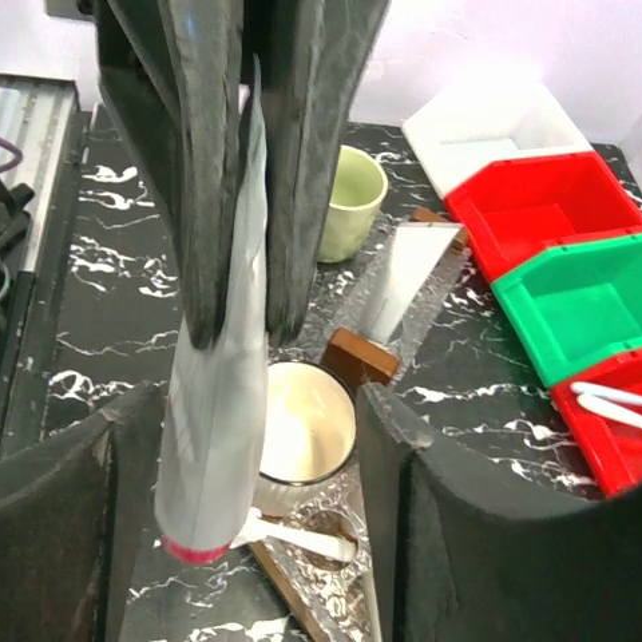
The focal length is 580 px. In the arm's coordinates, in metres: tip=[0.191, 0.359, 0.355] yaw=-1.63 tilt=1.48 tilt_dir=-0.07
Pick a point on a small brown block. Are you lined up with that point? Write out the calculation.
Small brown block: at (357, 360)
Spot straight below the gripper: (255, 395)
Error right in the picture ≈ 0.109 m
Error up in the picture ≈ 0.173 m
Picture right, in the arm's axes = (cos(yaw), sin(yaw)) = (cos(-1.63), sin(-1.63)) = (-0.059, -0.998)
Picture up, in the arm's axes = (-sin(yaw), cos(yaw)) = (0.998, -0.059)
Move = error right · picture right + error up · picture up = 0.109 · (-0.059, -0.998) + 0.173 · (0.998, -0.059) = (0.166, -0.119) m
Goal = tip + move = (0.191, 0.359) + (0.166, -0.119) = (0.357, 0.240) m
Distance to move = √(0.166² + (-0.119)²) = 0.204 m
Lined up (within 0.02 m)? 0.204 ≥ 0.02, so no
